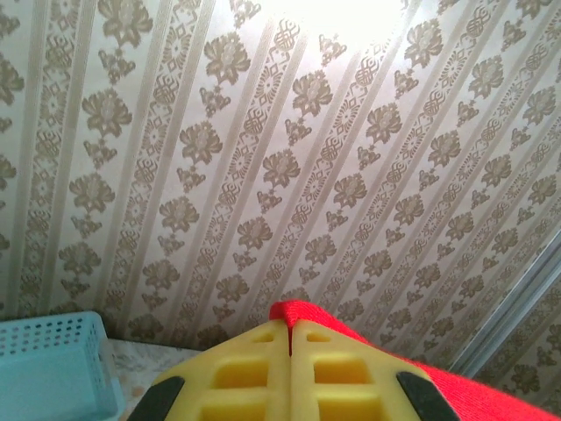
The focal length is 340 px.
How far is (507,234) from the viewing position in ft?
2.53

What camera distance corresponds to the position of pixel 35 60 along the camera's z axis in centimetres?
45.6

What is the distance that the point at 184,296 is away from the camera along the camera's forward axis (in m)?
0.68

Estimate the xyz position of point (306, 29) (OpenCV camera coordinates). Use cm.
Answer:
(3.4, -26.7, 50.0)

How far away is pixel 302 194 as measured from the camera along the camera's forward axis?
24.59 inches

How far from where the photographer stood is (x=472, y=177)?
26.73 inches

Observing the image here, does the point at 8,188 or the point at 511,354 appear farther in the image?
the point at 511,354

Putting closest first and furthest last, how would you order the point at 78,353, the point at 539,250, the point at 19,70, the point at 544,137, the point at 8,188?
1. the point at 19,70
2. the point at 8,188
3. the point at 78,353
4. the point at 544,137
5. the point at 539,250

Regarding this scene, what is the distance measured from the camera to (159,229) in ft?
1.98

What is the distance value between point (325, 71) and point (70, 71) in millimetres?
368

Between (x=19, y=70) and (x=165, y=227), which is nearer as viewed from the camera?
(x=19, y=70)

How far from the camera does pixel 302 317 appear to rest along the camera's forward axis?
9.2 cm

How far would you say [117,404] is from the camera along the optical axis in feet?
1.58

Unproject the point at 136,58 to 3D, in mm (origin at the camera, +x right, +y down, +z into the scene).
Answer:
(-207, -215, 477)

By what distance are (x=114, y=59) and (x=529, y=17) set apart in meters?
0.65

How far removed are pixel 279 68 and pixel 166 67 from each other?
0.16 m

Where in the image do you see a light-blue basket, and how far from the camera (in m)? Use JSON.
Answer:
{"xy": [48, 364], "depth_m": 0.574}

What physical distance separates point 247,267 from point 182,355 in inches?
9.07
